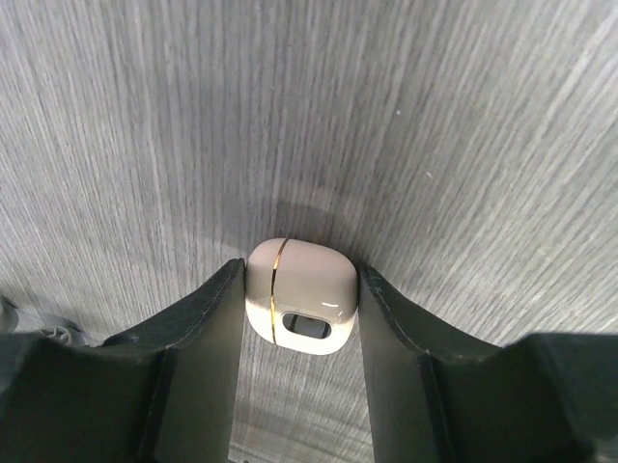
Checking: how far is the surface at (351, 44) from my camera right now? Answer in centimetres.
10.0 cm

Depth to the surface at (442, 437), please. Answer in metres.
0.061 m

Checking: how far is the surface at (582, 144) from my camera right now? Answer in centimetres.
9.9 cm

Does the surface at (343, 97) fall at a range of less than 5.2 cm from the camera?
no

